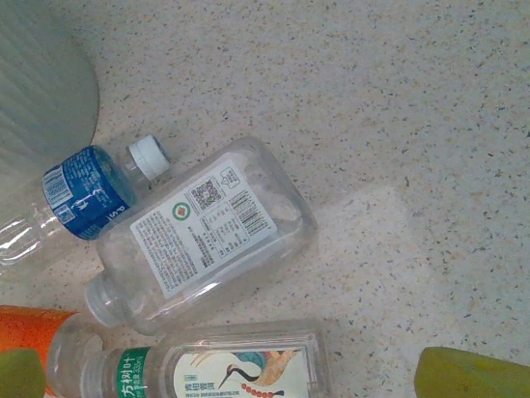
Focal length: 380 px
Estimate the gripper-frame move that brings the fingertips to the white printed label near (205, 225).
left: 0.013 m, down: 0.037 m and forward: 0.155 m
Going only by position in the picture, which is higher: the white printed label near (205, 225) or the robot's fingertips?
the white printed label near (205, 225)
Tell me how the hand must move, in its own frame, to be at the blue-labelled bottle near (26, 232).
left: 0.145 m, down: 0.052 m and forward: 0.175 m
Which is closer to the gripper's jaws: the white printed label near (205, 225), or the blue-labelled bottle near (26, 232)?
the white printed label
